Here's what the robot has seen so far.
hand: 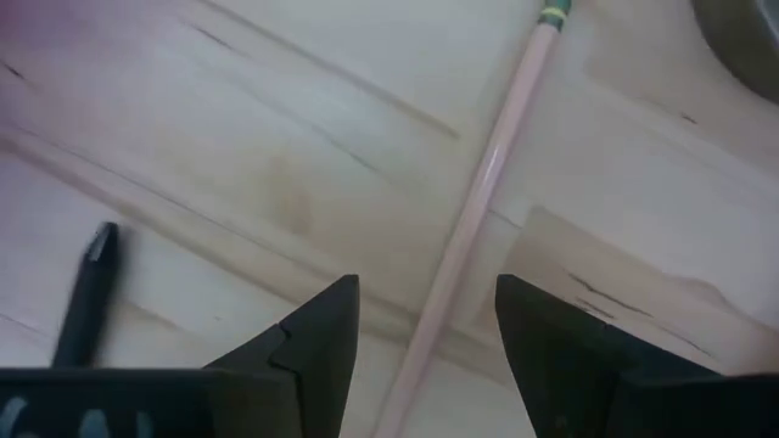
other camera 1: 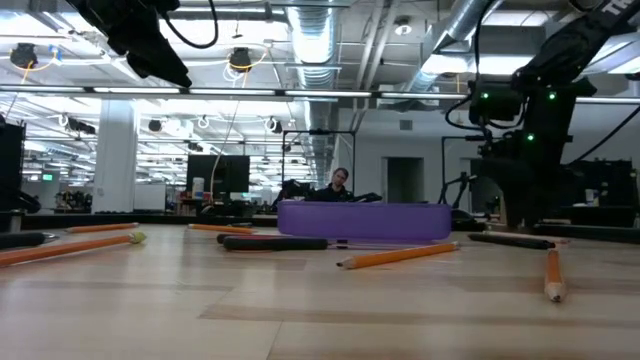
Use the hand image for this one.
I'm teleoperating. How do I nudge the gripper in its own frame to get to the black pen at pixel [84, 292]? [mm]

For the tool tip to get to the black pen at pixel [84, 292], move it 104 mm left, 6 mm down and 8 mm forward.

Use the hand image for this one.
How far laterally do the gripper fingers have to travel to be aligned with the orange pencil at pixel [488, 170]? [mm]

The left-right offset of the orange pencil at pixel [488, 170] with respect to the end effector is 21 mm right.

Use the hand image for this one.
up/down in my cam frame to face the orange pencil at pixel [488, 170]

In the wrist camera frame, the gripper points at the orange pencil at pixel [488, 170] by going up.

